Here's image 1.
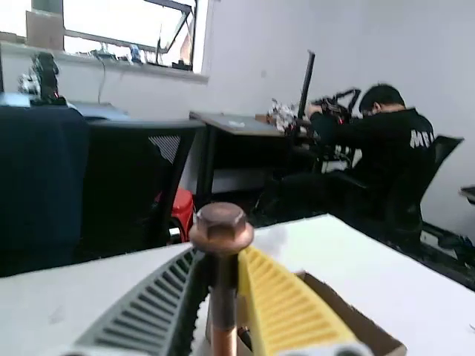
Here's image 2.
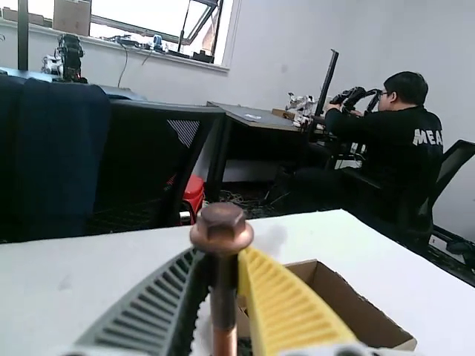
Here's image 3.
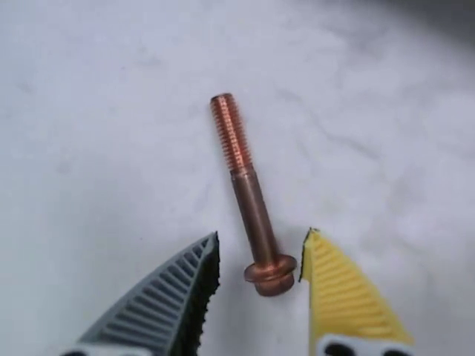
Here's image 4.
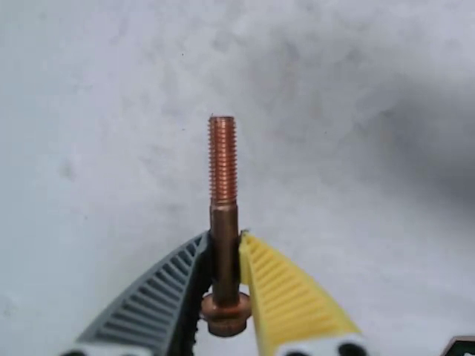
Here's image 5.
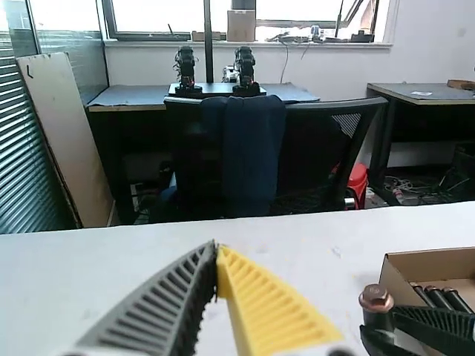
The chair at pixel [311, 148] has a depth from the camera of 2.4 ft.
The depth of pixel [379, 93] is 6.8 ft.
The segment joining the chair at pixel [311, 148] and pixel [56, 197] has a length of 3.0 ft.
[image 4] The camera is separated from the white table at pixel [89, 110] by 0.8 ft.
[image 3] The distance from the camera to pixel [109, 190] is 0.5 ft.
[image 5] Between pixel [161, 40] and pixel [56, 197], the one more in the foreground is pixel [56, 197].
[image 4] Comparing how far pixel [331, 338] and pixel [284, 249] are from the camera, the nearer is pixel [331, 338].
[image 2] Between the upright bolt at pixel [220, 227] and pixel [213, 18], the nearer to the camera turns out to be the upright bolt at pixel [220, 227].
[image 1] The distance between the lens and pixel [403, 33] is 7.2 ft.
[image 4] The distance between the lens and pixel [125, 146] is 0.8 ft.
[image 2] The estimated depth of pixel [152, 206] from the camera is 2.6 ft.
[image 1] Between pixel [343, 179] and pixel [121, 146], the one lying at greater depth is pixel [343, 179].
